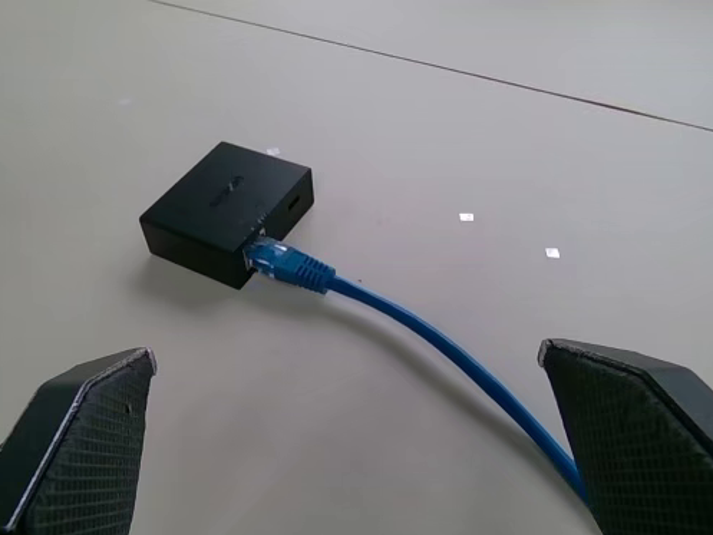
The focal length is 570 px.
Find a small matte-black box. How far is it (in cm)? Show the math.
Pixel: (241, 194)
Opposite edges: (180, 264), (274, 157)
Size in pixels = √((274 − 180)² + (264 − 157)²) = 142 px
Actual size ≈ 5.6 cm
Distance from the camera = focal length × actual size / size in pixels = 570 × 5.6 / 142 = 22.5 cm
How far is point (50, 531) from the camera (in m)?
0.06
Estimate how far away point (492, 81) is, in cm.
26.6
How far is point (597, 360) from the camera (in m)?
0.08
